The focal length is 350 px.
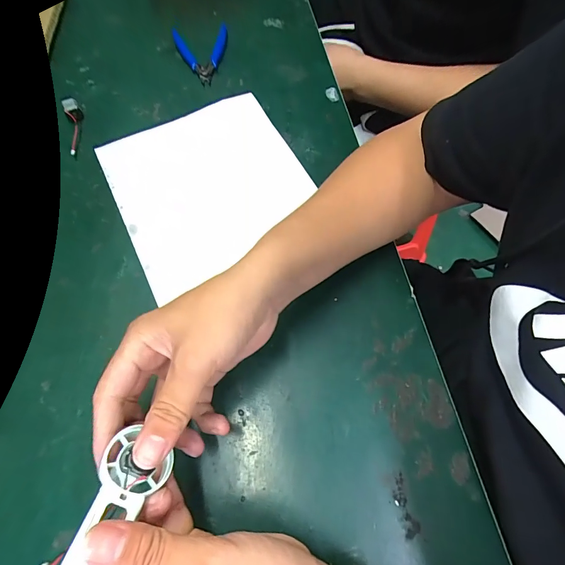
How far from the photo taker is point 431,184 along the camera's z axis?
332mm

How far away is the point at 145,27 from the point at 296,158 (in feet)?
1.088

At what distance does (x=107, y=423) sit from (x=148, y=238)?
20.4 centimetres

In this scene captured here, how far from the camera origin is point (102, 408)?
0.721 feet

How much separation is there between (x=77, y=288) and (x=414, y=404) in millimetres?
339

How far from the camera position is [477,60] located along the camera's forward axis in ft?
1.511

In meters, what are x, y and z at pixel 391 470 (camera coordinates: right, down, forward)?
(0.089, 0.152, 0.286)

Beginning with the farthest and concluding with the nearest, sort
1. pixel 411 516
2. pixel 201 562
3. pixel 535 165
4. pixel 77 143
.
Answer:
pixel 77 143 → pixel 411 516 → pixel 535 165 → pixel 201 562

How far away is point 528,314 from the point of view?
246mm

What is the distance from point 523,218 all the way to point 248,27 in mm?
470

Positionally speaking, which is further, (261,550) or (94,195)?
(94,195)

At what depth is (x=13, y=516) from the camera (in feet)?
0.905

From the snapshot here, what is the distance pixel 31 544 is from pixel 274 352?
23.3cm

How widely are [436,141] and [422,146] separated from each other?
0.85 inches

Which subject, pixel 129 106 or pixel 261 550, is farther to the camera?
pixel 129 106

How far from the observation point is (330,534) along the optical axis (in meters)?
0.269

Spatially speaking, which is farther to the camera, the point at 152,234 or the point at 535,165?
the point at 152,234

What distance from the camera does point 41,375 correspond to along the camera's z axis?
316 millimetres

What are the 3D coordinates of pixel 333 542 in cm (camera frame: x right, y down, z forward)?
(3.8, 19.7, 26.7)

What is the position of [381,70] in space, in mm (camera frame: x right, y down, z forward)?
(141, -301, 500)

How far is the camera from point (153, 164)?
0.396 meters

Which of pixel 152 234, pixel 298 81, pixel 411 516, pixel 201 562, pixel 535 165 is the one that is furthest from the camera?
pixel 298 81

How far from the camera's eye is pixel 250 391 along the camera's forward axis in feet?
1.027
